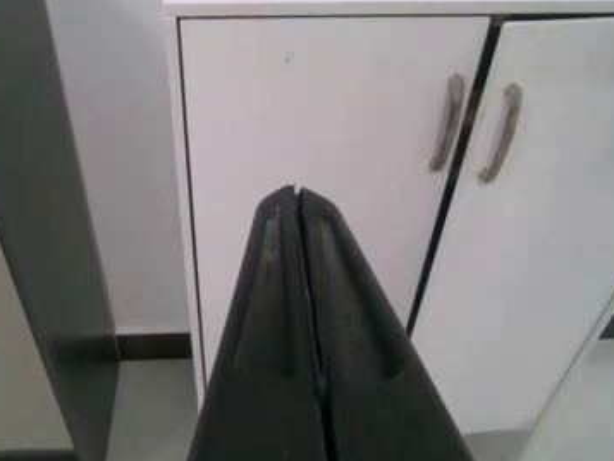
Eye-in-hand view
> How far into the scene is the spot at 12,293, counting from the camera (inches)? Just the number.
23.3
> From this vantage point, how far off is the spot at 420,6 (inches)? Just the number.
17.9
> Tell me: the spot at 54,124 or the spot at 547,379, which is nearer the camera?
spot at 54,124
> Camera distance of the spot at 561,7 (inches)? Just the number.
18.7
> How far into the scene is the spot at 6,174, counting from the camera (inches)? Just the number.
21.3
